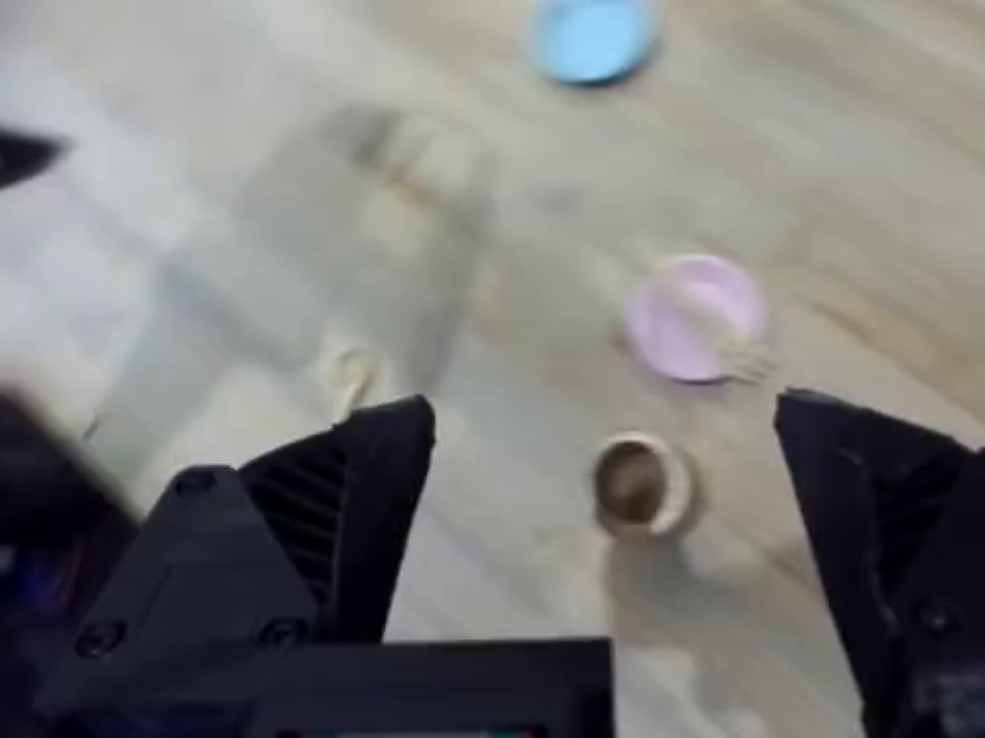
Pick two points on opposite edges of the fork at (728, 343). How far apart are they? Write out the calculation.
Real span ~ 7.8 cm
Edge pixels: (678, 281), (758, 380)
Apparent span = sqrt((758 - 678)**2 + (380 - 281)**2) = 127 px
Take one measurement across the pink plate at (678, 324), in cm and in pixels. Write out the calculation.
Real span ~ 8.1 cm
Edge pixels: (649, 365), (744, 271)
Apparent span = sqrt((744 - 649)**2 + (365 - 271)**2) = 134 px
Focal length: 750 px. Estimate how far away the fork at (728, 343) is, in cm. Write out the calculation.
Depth = focal length * real span / apparent span = 750 * 7.8 / 127 = 46.1 cm
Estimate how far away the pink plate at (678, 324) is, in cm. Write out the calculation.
Depth = focal length * real span / apparent span = 750 * 8.1 / 134 = 45.3 cm
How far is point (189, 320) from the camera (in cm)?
53.5
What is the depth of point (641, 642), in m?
0.432
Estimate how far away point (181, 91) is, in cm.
58.1
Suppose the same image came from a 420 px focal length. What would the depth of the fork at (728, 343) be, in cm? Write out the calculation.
Depth = focal length * real span / apparent span = 420 * 7.8 / 127 = 25.8 cm
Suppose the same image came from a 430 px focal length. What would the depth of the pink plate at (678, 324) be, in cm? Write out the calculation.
Depth = focal length * real span / apparent span = 430 * 8.1 / 134 = 26.0 cm
